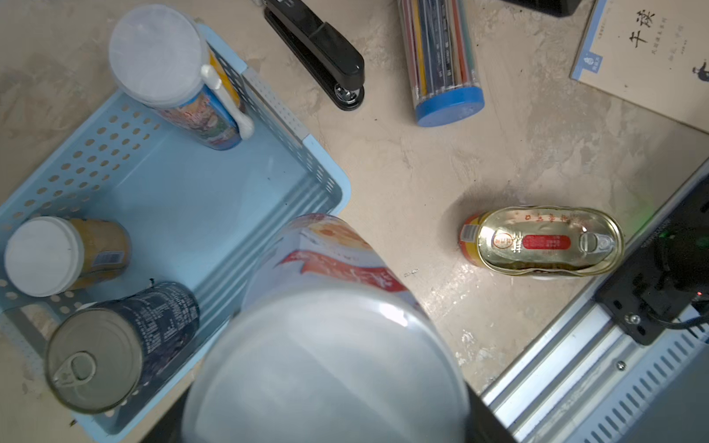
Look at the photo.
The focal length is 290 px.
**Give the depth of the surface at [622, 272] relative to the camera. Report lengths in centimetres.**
35.1 centimetres or so.

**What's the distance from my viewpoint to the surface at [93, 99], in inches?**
Approximately 12.2 inches.

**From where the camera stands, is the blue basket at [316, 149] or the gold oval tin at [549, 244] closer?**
The blue basket is in front.

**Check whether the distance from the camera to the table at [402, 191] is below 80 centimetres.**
yes

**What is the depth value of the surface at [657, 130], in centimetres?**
Roughly 36.4 centimetres.

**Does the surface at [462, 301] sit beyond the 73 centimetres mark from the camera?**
no

